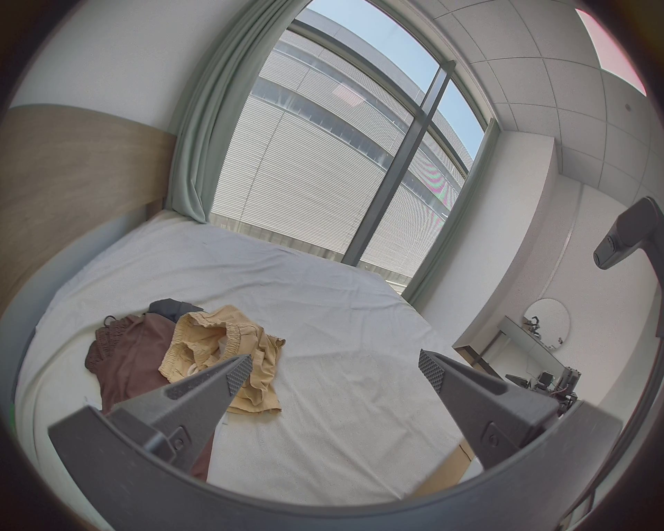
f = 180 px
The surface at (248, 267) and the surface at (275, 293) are 0.213 metres apart.
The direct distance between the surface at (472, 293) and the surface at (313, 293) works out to 1.813 metres.
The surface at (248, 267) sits 0.832 metres from the camera.
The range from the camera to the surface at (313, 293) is 0.912 metres.
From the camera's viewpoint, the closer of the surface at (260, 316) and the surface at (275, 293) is the surface at (260, 316).
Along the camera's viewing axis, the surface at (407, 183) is 1.566 metres out.
